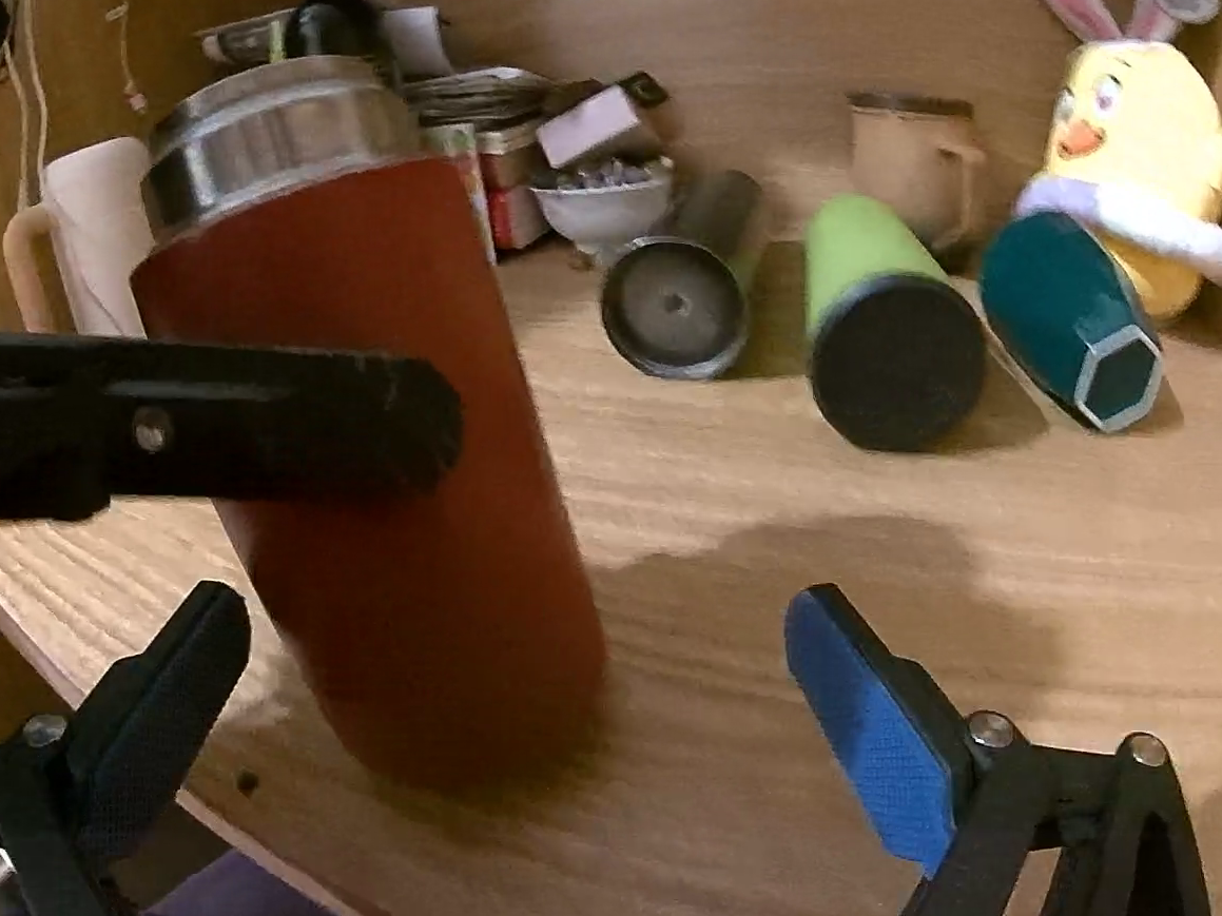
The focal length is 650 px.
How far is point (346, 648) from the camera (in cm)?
9.7
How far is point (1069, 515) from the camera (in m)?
0.154
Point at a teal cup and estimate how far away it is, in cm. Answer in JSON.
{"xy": [1065, 323], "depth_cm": 18.5}
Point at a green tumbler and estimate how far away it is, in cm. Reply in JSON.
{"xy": [886, 323], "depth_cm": 18.5}
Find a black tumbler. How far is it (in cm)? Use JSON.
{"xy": [685, 301], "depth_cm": 26.6}
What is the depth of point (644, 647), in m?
0.151
